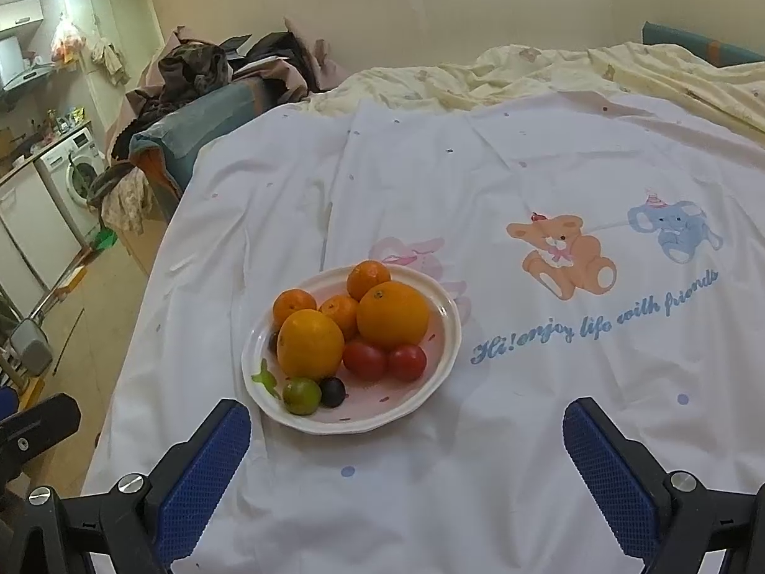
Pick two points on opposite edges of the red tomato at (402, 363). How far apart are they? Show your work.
Real span: about 3.1 cm
Edges: (387, 363), (426, 363)
Apparent span = 426 - 387 = 39 px
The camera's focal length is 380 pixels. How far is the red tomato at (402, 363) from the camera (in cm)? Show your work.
Distance = focal length * real span / apparent span = 380 * 3.1 / 39 = 30.2 cm
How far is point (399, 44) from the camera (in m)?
1.329
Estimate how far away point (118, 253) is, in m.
1.834
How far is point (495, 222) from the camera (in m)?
0.439
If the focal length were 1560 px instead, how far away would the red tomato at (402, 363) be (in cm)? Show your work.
Distance = focal length * real span / apparent span = 1560 * 3.1 / 39 = 124.0 cm
